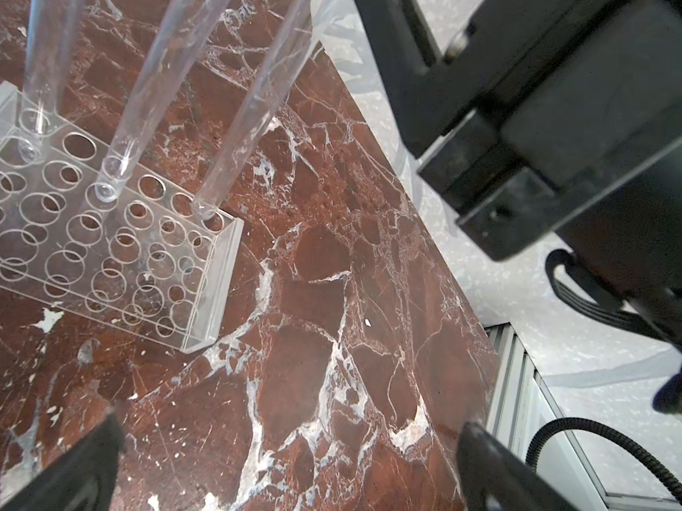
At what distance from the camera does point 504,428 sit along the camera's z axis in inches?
17.50

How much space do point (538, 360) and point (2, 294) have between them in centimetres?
63.4

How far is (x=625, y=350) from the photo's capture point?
0.512 meters

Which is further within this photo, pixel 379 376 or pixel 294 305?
pixel 379 376

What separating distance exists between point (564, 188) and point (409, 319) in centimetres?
31.5

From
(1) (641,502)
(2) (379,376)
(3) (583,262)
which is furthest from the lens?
(1) (641,502)

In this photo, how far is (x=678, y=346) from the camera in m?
0.113

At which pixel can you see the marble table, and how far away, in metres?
(276,366), 0.238 metres

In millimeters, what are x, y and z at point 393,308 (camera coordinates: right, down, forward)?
(49, 50, 364)

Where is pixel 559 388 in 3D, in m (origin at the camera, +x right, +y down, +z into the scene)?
(0.315, 0.183, 0.576)

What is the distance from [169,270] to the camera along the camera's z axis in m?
0.198

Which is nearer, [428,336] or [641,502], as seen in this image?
[428,336]

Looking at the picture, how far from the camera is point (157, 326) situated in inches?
7.20

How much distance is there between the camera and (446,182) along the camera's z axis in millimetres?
91

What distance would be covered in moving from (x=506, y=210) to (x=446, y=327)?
14.61 inches

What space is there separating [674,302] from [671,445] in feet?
1.954

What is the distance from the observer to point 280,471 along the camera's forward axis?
0.215m

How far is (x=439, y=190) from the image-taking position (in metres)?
0.092
